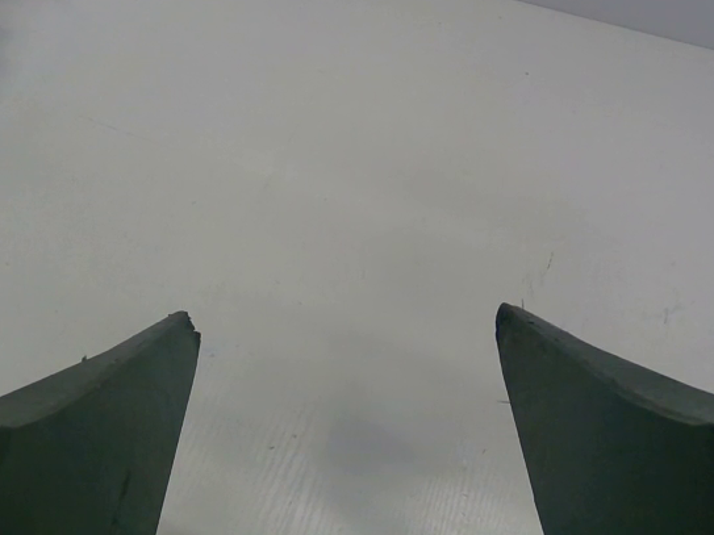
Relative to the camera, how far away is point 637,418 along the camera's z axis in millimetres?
78

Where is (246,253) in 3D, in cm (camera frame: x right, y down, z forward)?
(-8.5, -1.1, 39.4)

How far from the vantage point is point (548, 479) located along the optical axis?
0.373ft

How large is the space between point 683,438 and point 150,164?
432 mm

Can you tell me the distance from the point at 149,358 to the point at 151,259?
30.3cm

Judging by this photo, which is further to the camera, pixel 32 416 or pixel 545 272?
pixel 545 272

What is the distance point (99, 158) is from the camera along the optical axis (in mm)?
429

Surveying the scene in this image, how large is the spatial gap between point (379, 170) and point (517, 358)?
0.301m

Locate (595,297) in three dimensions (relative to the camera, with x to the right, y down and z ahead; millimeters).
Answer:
(172, 22, 372)

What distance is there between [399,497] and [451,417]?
62 millimetres

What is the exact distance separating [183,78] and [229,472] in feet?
1.101

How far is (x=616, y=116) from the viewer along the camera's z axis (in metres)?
0.425

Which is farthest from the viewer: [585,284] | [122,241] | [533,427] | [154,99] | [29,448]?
[154,99]

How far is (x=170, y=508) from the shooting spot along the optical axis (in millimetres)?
333

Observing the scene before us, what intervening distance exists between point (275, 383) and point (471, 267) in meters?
0.165

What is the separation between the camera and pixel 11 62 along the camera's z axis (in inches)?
18.51

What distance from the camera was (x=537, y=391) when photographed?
4.70 inches

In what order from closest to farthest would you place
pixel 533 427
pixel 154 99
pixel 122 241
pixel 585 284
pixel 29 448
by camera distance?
pixel 29 448
pixel 533 427
pixel 585 284
pixel 122 241
pixel 154 99

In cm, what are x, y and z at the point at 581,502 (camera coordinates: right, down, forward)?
(4.3, 4.5, 9.8)

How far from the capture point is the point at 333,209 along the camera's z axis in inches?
15.92

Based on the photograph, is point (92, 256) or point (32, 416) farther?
point (92, 256)

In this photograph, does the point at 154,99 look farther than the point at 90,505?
Yes

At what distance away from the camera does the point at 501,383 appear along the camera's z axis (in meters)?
0.353
